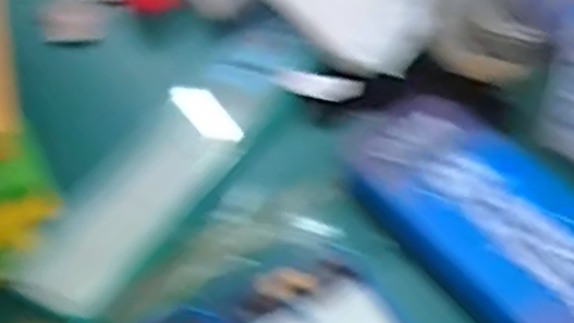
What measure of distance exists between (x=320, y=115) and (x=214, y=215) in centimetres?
11.5

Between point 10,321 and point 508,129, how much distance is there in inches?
13.73

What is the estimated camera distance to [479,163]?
48.5 centimetres

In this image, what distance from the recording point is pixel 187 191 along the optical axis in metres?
0.506

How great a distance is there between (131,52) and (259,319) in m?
0.302

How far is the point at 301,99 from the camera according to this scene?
567 millimetres

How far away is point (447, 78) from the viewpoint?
22.37 inches

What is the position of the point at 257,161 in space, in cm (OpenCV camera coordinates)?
(-2.0, 0.0, 52.8)

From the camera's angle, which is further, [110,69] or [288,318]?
[110,69]

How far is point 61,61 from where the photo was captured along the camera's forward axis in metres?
0.646

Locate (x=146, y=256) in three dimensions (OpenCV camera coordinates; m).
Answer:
(-0.085, 0.057, 0.477)

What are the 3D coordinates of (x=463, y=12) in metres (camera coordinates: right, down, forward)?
(0.125, -0.106, 0.561)

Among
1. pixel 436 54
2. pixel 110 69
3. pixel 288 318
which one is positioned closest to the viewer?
pixel 288 318

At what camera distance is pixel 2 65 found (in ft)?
2.080

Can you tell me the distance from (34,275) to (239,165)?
145mm

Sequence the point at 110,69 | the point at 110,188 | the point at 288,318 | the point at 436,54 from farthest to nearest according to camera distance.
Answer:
1. the point at 110,69
2. the point at 436,54
3. the point at 110,188
4. the point at 288,318

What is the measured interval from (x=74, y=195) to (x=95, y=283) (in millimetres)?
71

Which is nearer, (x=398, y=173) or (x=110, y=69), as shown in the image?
(x=398, y=173)

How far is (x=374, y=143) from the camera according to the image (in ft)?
1.686

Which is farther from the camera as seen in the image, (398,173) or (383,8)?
(383,8)

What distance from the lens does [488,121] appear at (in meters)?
0.551

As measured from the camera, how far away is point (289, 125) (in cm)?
55.3

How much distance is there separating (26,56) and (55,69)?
2.7 centimetres
